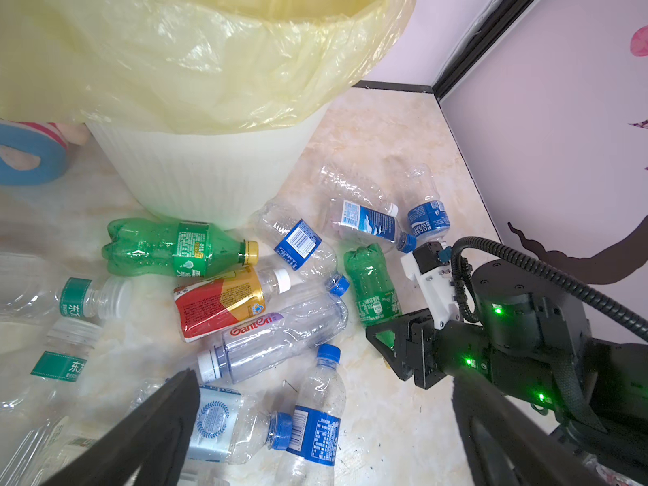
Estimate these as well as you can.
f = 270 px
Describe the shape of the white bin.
It is round and tapers towards the bottom.
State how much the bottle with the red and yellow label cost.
The photo doesn't show what that bottle cost, so I can't tell.
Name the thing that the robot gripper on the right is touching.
a green plastic bottle
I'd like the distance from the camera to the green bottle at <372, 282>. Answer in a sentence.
The distance from the camera to the green bottle at <372, 282> is 389 mm.
